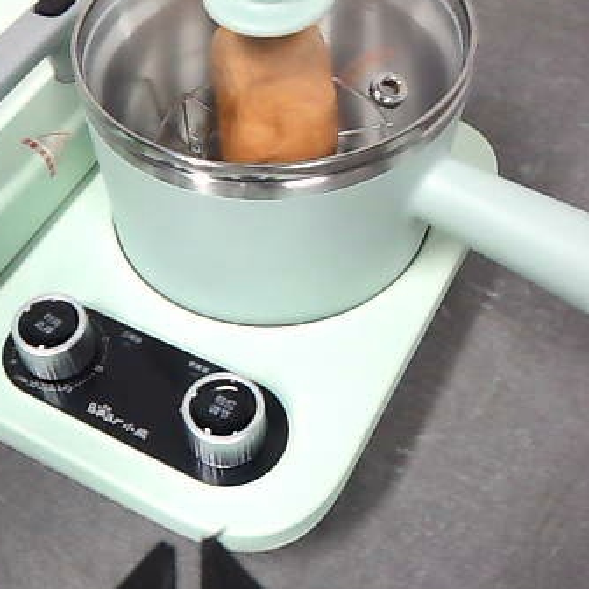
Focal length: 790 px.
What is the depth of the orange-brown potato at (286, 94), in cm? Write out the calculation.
True size ≈ 4.8 cm
Endpoints: (217, 96), (336, 94)
Size in pixels = sqrt((336 - 217)^2 + (96 - 94)^2) = 119 px
Depth = focal length * true size / size in pixels = 790 * 4.8 / 119 = 31.9 cm
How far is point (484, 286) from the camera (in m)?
0.42
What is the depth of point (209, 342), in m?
0.35
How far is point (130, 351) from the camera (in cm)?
34.8
